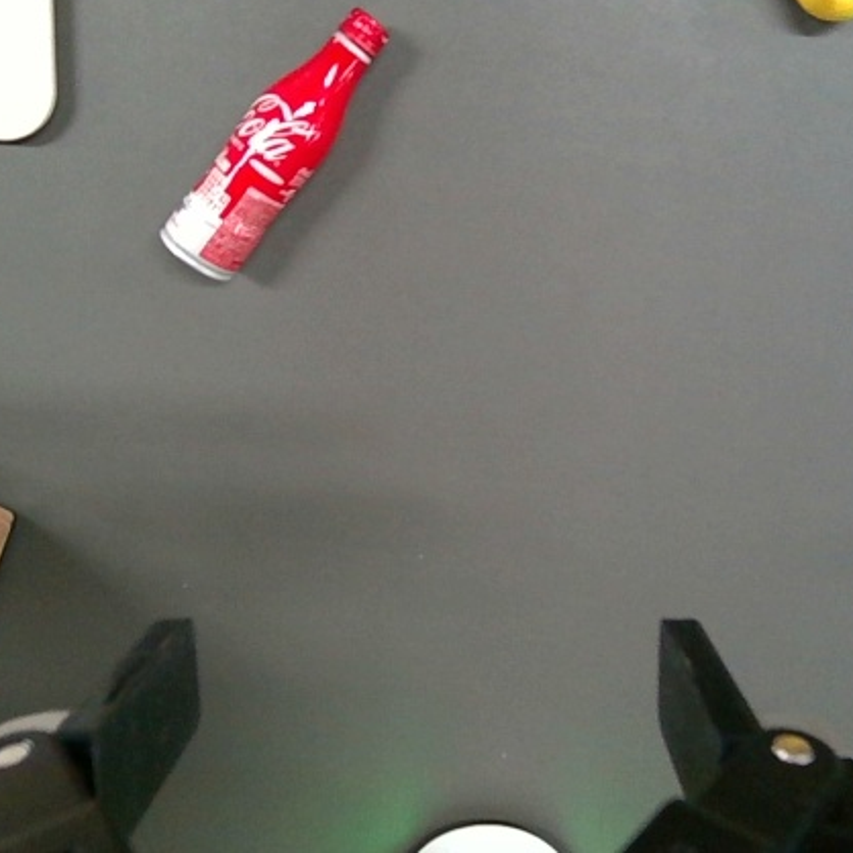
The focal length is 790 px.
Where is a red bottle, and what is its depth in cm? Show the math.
Pixel: (280, 143)
Edge pixels: (191, 264), (371, 17)
Apparent size = sqrt((371 - 191)**2 + (264 - 17)**2) = 306 px
True size ~ 18.7 cm
Distance = focal length * true size / apparent size = 790 * 18.7 / 306 = 48.3 cm
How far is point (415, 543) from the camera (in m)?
0.58
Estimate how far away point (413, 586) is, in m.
0.58
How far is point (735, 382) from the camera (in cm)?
55.3
